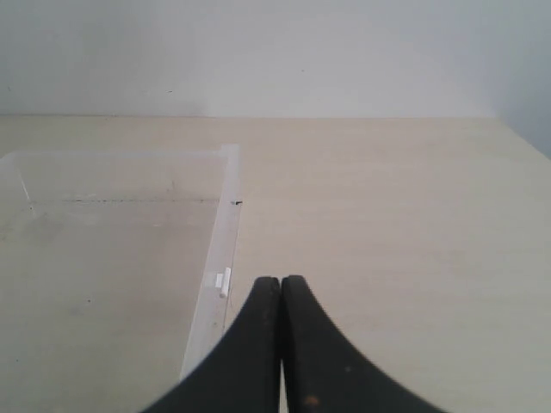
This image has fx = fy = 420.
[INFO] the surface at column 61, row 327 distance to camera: 30 cm
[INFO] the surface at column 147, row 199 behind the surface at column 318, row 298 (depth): 9 cm
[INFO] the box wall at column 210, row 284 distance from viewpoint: 27 cm
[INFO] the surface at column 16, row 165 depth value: 42 cm
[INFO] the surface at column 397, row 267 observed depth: 37 cm
